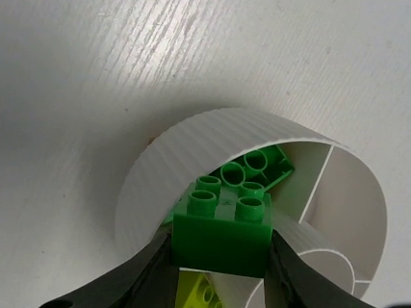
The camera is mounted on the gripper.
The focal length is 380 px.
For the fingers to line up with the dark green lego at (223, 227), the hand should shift 0.2 centimeters right.
